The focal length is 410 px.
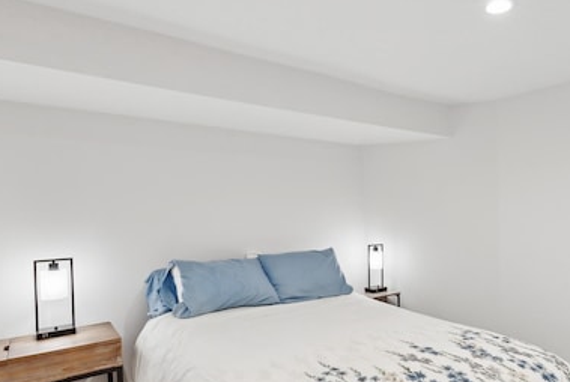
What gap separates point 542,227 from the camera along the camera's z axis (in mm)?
2812

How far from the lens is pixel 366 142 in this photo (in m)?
3.89

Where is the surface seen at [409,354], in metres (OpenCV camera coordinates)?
(0.60, 0.78, 1.86)

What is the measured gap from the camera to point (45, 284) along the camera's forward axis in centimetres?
255

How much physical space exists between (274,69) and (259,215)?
1350mm

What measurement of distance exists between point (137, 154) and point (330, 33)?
165 centimetres

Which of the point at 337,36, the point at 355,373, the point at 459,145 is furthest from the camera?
the point at 459,145

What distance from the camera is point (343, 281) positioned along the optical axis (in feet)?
10.7

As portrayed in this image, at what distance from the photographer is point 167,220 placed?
10.4 ft

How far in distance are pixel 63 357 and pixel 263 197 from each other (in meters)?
1.78

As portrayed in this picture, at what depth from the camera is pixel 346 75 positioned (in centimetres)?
277

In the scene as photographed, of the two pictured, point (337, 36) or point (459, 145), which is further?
point (459, 145)

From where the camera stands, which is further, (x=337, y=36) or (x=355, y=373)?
(x=337, y=36)

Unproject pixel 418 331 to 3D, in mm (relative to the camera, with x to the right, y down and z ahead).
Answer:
(753, 788, 2177)

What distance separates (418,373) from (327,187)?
2.45m

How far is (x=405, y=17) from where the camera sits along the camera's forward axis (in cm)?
192

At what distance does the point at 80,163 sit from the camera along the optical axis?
2926 mm

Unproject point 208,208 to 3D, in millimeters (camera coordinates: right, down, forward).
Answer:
(-560, 145, 3335)

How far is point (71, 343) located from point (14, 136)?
4.16ft

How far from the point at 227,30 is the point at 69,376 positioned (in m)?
1.97

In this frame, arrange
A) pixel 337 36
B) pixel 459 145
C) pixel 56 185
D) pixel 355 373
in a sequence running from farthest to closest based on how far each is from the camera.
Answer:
1. pixel 459 145
2. pixel 56 185
3. pixel 337 36
4. pixel 355 373

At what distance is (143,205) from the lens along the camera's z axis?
10.2 feet

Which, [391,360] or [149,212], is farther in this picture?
[149,212]
